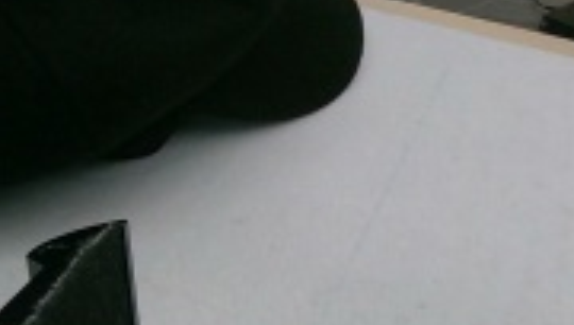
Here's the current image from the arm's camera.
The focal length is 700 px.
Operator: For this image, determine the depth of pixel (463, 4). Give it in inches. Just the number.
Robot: 88.9
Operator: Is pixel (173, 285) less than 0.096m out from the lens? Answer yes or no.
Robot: No
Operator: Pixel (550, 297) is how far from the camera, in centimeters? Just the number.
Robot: 20.1
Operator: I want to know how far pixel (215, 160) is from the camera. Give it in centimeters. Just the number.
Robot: 25.3
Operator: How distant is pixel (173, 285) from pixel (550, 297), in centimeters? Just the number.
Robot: 11.2
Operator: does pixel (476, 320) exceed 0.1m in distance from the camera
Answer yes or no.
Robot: Yes
